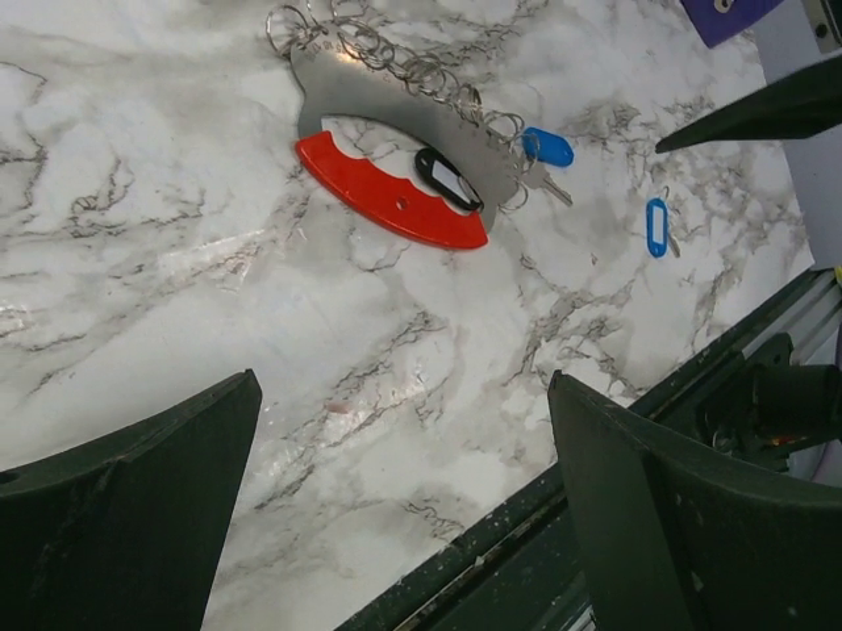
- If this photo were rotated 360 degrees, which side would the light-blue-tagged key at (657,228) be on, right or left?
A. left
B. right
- B
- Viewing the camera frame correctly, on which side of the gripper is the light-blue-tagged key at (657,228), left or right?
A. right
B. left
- A
